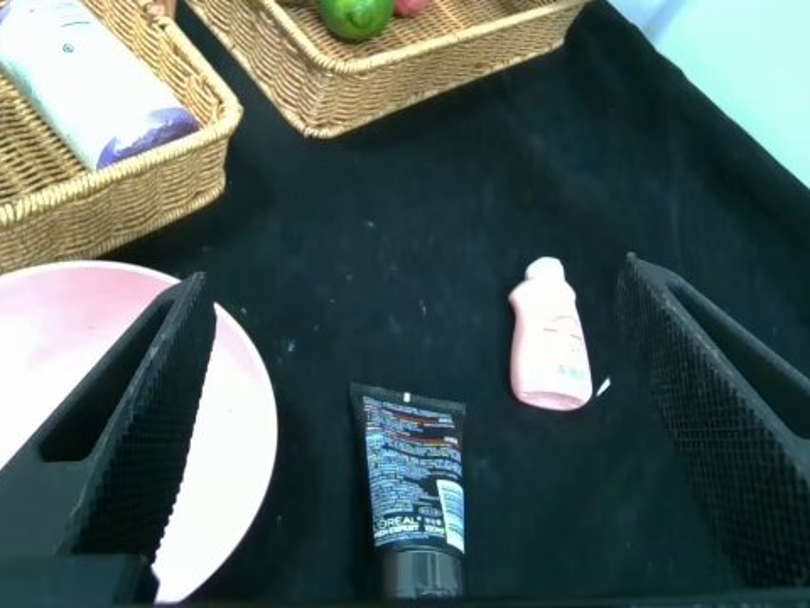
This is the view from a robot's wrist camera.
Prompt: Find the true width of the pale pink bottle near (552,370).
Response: 1.9 inches or so.

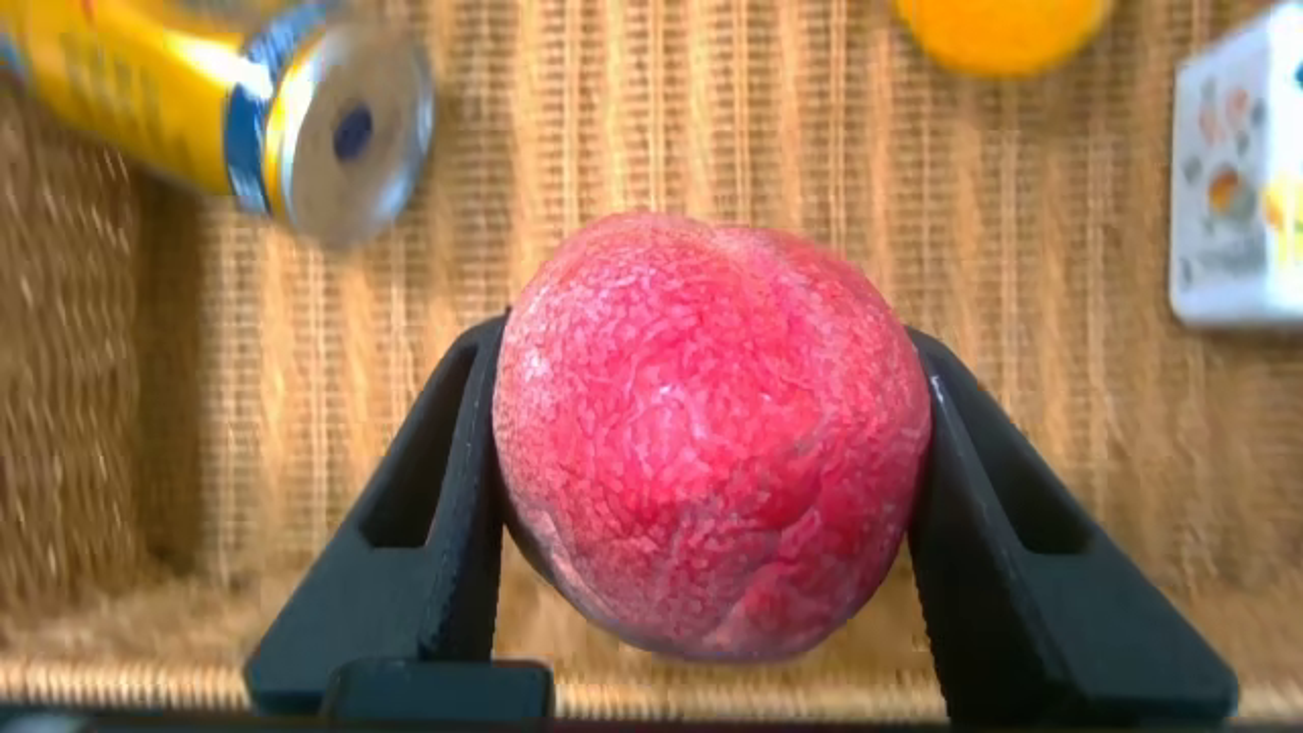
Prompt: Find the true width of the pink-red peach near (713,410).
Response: 2.5 inches or so.

